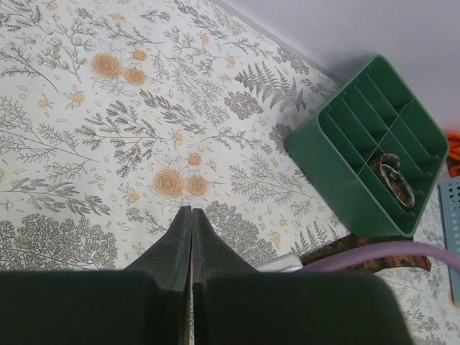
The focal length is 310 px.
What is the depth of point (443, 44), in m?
0.56
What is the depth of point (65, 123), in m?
0.37
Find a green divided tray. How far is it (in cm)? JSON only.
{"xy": [373, 121], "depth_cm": 54.9}
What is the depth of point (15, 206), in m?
0.32
